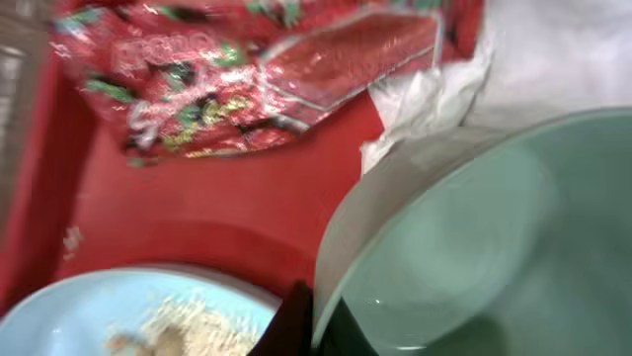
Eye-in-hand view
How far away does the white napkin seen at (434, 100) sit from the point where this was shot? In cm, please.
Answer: Depth: 11 cm.
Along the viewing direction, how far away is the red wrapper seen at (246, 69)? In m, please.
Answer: Maybe 0.11 m.
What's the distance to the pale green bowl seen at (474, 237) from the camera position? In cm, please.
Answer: Roughly 13 cm from the viewpoint.
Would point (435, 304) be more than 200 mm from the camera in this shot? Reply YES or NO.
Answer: NO.
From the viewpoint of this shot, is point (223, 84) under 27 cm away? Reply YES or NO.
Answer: YES.
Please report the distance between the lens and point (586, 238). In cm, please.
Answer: It's 11 cm away.
